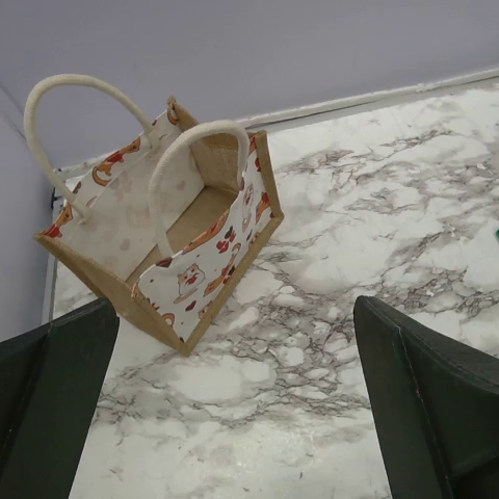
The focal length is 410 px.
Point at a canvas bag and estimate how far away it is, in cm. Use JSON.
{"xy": [189, 187], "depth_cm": 55.0}
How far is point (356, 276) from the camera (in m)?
0.49
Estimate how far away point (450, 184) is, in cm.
53.3
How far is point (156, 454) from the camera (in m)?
0.42
